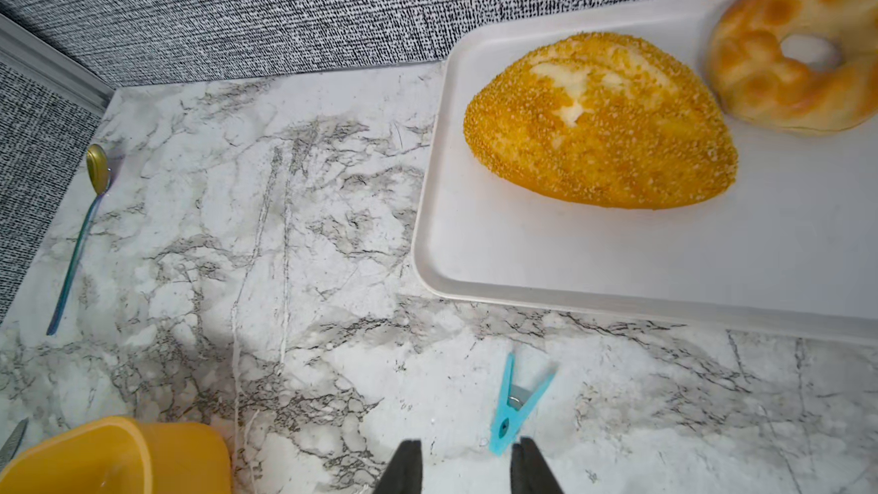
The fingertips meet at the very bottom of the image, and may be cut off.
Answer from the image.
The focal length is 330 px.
the move, not forward, that aims the claw at the white tray seen at (820, 251)? Answer in metres. Positive means left and up. -0.196, +0.014
distance from fingertips to the teal clothespin seen at (518, 401)? Answer in metres. 0.119
How much does the wrist need to advance for the fingertips to be even with the white tray seen at (820, 251)? Answer in metres. 0.109
